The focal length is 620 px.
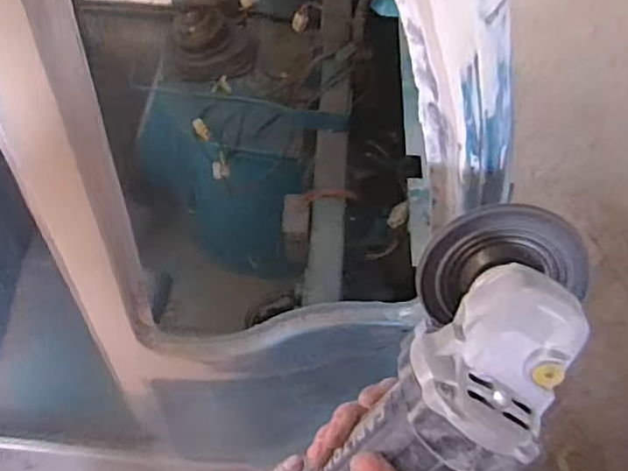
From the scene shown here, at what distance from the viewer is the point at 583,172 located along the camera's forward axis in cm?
225.4

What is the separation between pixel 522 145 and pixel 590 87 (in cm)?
28.7

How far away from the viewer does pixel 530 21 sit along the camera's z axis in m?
2.20

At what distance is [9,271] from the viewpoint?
114.1 cm

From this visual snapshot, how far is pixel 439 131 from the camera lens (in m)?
0.36

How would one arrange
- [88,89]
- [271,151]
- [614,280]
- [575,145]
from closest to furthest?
1. [88,89]
2. [271,151]
3. [614,280]
4. [575,145]

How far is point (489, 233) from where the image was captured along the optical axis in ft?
1.18

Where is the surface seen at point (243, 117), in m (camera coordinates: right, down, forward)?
(-0.112, -0.183, 0.952)

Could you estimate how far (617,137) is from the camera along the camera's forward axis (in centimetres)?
220.8

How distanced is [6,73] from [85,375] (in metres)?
0.90

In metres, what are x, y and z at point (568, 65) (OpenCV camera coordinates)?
(0.868, -0.586, 2.211)

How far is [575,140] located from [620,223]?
329 mm

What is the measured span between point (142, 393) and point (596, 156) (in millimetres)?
1965

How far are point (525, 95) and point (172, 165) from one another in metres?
1.55

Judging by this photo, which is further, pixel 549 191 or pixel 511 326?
pixel 549 191

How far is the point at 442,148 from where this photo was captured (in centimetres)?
37.8

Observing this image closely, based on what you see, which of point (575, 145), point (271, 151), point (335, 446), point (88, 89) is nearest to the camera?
point (88, 89)

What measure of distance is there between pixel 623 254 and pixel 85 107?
1977mm

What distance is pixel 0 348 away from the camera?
110.0 cm

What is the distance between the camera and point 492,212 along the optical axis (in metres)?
0.35

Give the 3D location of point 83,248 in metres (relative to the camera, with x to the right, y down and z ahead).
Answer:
(-0.176, 0.010, 0.455)

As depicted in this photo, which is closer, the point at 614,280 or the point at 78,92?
the point at 78,92

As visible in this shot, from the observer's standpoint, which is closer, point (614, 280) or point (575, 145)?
point (614, 280)
